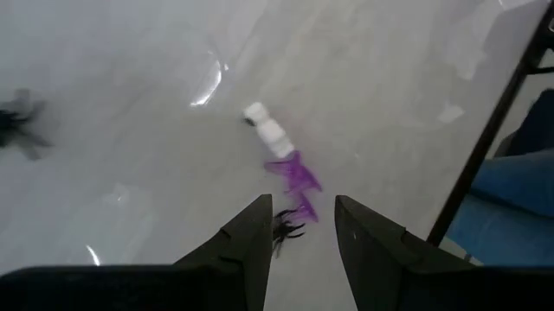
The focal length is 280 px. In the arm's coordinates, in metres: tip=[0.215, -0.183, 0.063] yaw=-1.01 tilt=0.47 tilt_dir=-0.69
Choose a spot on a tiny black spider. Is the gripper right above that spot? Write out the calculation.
Tiny black spider: at (286, 226)
Going straight down, the gripper lands at: (248, 170)
Offset right in the image ≈ 0.024 m
Offset up in the image ≈ -0.041 m
Image right, in the arm's axes = (cos(yaw), sin(yaw)) = (cos(-1.01), sin(-1.01)) = (0.532, -0.847)
Image up, in the arm's axes = (-sin(yaw), cos(yaw)) = (0.847, 0.532)
Move = offset right × image right + offset up × image up = 0.024 × (0.532, -0.847) + (-0.041) × (0.847, 0.532) = (-0.022, -0.042) m
Target = tip + move = (0.215, -0.183) + (-0.022, -0.042) = (0.193, -0.225) m
Length of the move = √((-0.022)² + (-0.042)²) = 0.047 m
Lined up (within 0.02 m)? 0.047 ≥ 0.02, so no
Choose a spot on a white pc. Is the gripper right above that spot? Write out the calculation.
White pc: at (267, 132)
Going straight down, the gripper lands at: (248, 170)
Offset right in the image ≈ 0.008 m
Offset up in the image ≈ 0.024 m
Image right, in the arm's axes = (cos(yaw), sin(yaw)) = (cos(-1.01), sin(-1.01)) = (0.532, -0.847)
Image up, in the arm's axes = (-sin(yaw), cos(yaw)) = (0.847, 0.532)
Move = offset right × image right + offset up × image up = 0.008 × (0.532, -0.847) + 0.024 × (0.847, 0.532) = (0.025, 0.006) m
Target = tip + move = (0.215, -0.183) + (0.025, 0.006) = (0.240, -0.177) m
Length of the move = √(0.025² + 0.006²) = 0.026 m
Lined up (within 0.02 m)? 0.026 ≥ 0.02, so no
